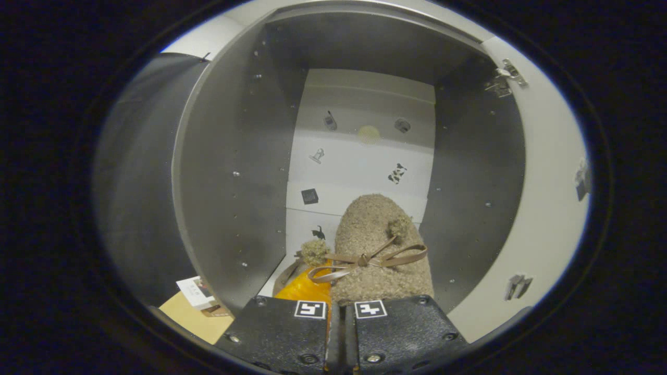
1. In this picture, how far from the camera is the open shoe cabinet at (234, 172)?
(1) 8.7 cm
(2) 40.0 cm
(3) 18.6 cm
3
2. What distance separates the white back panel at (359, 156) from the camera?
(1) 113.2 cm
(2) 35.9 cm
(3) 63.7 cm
2
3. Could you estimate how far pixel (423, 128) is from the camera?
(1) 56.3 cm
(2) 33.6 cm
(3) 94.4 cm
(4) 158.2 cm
2
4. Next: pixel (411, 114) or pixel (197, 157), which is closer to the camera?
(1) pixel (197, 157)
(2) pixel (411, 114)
1
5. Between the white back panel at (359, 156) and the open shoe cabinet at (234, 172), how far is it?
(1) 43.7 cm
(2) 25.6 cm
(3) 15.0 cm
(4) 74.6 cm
2
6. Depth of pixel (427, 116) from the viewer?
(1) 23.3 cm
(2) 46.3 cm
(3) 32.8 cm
3
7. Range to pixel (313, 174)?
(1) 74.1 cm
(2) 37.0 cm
2
